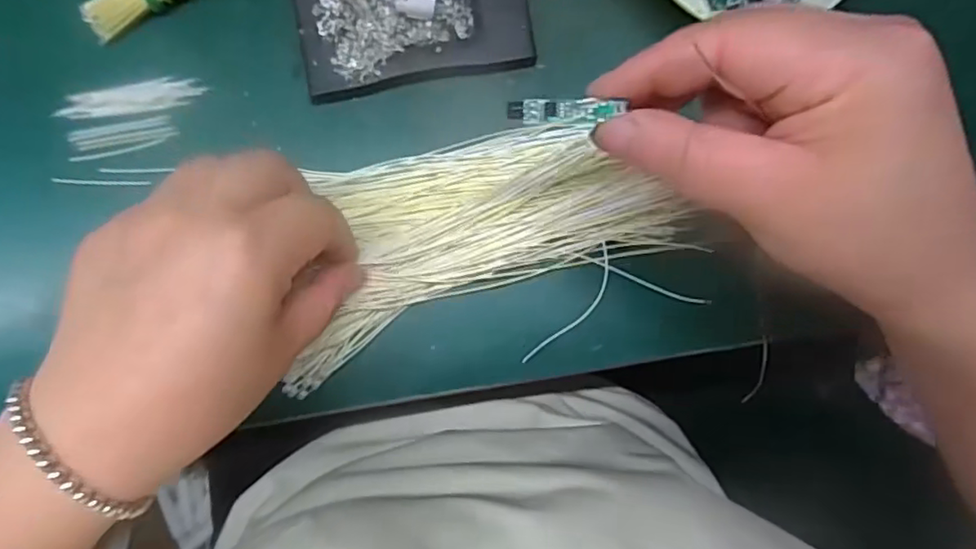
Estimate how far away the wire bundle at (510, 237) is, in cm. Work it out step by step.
Edge pixels: (284, 377), (690, 213)
True size ≈ 19.3 cm
Size in pixels = sqrt((690 - 284)^2 + (377 - 213)^2) = 438 px
Focal length ≈ 600 px
Depth = focal length * true size / size in pixels = 600 * 19.3 / 438 = 26.4 cm
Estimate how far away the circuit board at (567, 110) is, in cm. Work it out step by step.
Edge pixels: (506, 112), (626, 111)
True size ≈ 3.7 cm
Size in pixels = sqrt((626 - 506)^2 + (112 - 111)^2) = 120 px
Depth = focal length * true size / size in pixels = 600 * 3.7 / 120 = 18.5 cm
